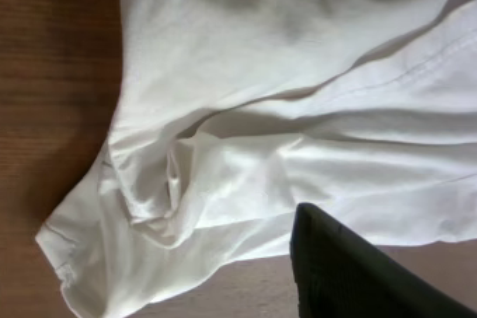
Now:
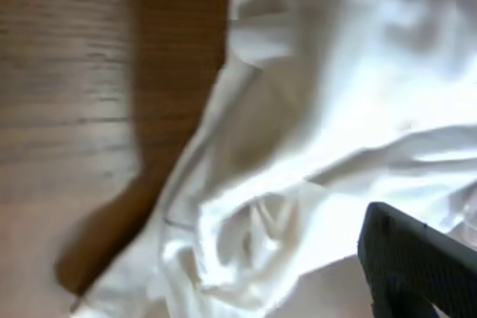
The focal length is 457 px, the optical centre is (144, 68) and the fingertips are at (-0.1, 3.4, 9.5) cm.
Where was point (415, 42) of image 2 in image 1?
[231, 0]
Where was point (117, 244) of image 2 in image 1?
[70, 182]
